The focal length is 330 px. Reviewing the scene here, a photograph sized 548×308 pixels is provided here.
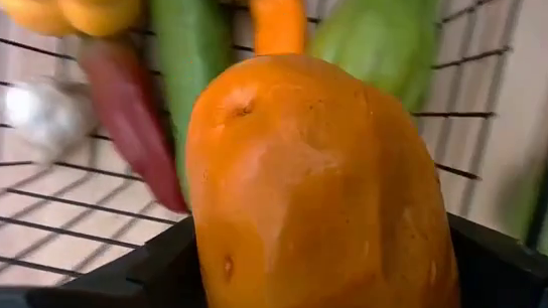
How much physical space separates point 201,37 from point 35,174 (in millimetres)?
170

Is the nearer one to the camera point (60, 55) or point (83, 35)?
point (83, 35)

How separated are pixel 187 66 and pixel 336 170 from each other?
0.137 metres

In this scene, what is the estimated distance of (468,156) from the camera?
0.671 ft

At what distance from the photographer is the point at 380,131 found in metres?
0.066

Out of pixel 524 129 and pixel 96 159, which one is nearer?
pixel 524 129

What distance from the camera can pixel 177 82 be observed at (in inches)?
7.11

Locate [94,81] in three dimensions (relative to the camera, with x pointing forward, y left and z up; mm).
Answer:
(194, 103, 42)

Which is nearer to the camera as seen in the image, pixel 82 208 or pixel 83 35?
pixel 83 35

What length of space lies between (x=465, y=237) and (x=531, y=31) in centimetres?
18.9

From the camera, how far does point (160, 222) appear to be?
0.237 m

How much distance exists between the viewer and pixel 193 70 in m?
0.174

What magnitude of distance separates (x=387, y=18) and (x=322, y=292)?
133 mm

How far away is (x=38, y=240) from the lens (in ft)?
0.822

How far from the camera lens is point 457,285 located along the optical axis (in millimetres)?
72

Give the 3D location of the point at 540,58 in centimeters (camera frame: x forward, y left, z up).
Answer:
(19.5, -16.6, 6.0)

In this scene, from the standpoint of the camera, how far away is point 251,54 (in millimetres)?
211

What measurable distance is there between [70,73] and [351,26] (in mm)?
194

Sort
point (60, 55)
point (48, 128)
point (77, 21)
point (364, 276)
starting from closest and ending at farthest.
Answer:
point (364, 276), point (77, 21), point (48, 128), point (60, 55)

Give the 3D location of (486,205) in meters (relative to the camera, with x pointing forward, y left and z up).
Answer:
(0.205, -0.140, -0.034)

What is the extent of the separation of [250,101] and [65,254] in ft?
0.819

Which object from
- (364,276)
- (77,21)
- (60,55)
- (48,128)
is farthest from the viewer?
(60,55)

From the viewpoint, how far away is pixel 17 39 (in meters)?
0.236
